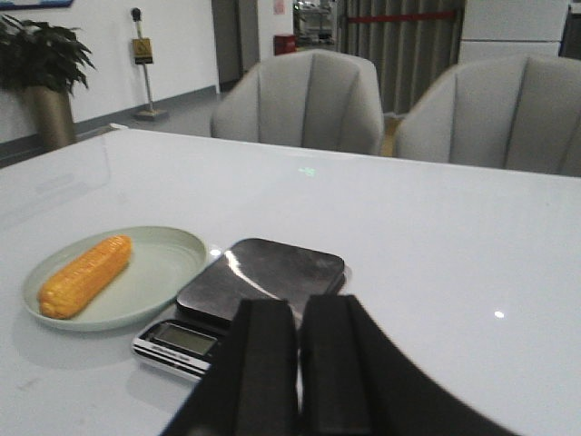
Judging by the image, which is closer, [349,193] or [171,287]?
[171,287]

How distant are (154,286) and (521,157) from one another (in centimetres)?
90.1

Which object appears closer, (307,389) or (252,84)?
(307,389)

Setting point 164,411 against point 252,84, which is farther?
point 252,84

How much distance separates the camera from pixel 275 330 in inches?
3.63

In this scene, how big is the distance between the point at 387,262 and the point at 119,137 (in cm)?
81.1

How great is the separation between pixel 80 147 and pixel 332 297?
1.073 m

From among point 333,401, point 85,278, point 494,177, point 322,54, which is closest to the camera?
point 333,401

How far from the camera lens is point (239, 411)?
7.1 centimetres

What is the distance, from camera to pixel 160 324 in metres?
0.423

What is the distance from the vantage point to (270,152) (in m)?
0.961

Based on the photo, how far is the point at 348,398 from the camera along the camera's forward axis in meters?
0.076

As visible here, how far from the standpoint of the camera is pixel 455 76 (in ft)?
3.555

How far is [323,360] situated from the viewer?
85mm

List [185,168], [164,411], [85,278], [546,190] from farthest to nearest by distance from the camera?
1. [185,168]
2. [546,190]
3. [85,278]
4. [164,411]

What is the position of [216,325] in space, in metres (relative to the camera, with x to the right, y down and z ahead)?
(-0.066, 0.109, 0.413)

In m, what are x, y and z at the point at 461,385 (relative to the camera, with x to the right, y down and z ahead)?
(0.144, 0.148, 0.375)

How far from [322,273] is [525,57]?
2.924ft

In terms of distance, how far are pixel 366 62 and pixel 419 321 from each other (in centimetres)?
90.9

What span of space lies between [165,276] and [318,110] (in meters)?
0.828

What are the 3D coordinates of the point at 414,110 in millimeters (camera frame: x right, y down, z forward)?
(306, -235, 1086)

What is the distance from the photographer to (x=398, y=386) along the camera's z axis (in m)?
0.072

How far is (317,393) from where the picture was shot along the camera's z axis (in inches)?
3.03
